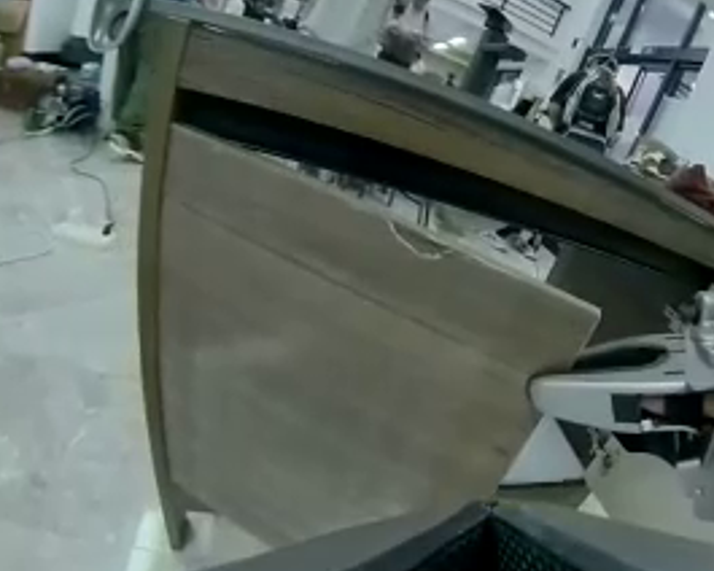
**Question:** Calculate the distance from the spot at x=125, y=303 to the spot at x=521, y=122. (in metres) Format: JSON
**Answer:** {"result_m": 1.201}

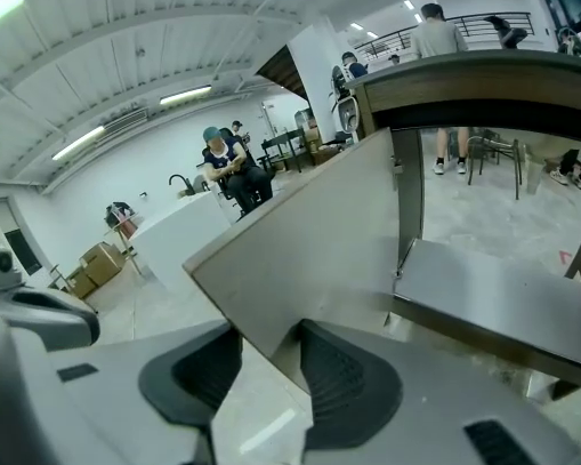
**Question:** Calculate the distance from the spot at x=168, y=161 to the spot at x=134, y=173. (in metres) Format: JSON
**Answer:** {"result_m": 0.904}

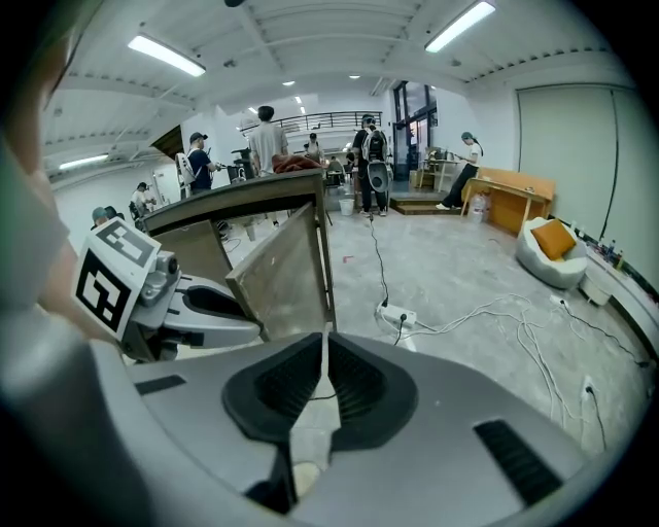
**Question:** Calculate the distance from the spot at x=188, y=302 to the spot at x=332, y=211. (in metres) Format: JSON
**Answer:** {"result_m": 3.046}

